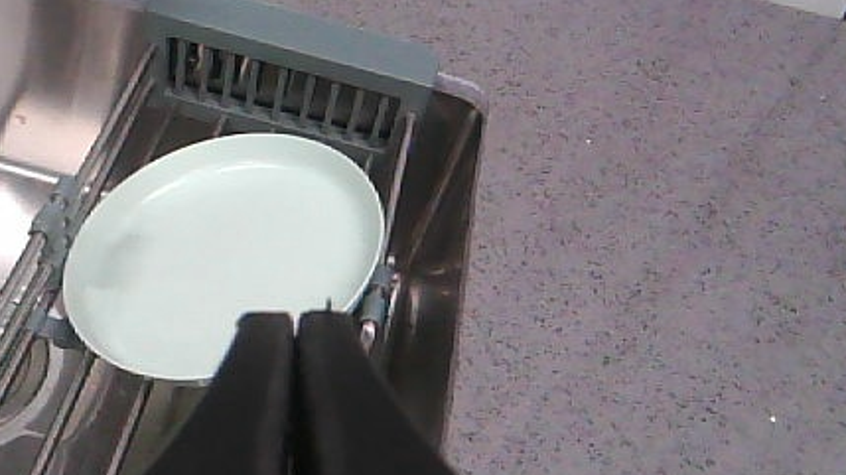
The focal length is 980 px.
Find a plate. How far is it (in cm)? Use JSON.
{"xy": [231, 227], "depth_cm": 57.8}
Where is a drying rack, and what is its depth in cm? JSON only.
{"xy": [227, 66], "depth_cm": 64.2}
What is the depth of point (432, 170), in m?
0.642
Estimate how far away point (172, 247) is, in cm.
57.5
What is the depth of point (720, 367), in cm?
49.4
